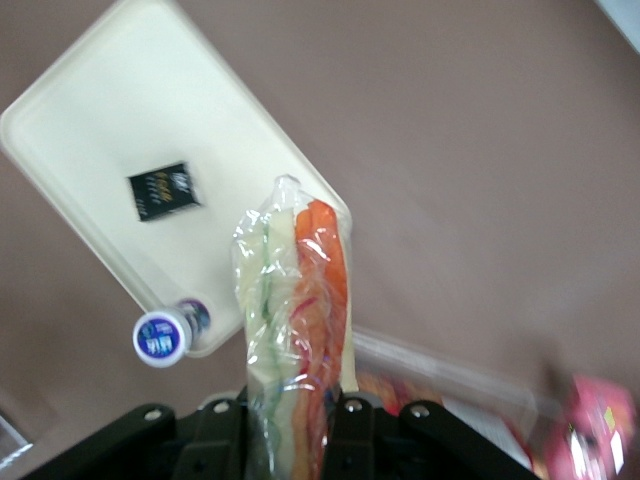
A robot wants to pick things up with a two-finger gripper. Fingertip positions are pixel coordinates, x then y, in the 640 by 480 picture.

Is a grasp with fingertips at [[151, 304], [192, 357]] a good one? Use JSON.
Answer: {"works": true}

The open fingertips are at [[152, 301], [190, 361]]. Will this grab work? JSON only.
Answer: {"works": true}

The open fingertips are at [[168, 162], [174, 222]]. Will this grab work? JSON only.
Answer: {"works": true}

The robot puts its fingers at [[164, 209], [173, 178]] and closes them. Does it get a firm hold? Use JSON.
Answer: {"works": false, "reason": "too_narrow"}

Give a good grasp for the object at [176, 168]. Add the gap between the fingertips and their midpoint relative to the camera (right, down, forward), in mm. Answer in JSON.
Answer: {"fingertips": [[160, 162], [179, 222]], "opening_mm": 75, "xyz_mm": [-185, -57, 460]}

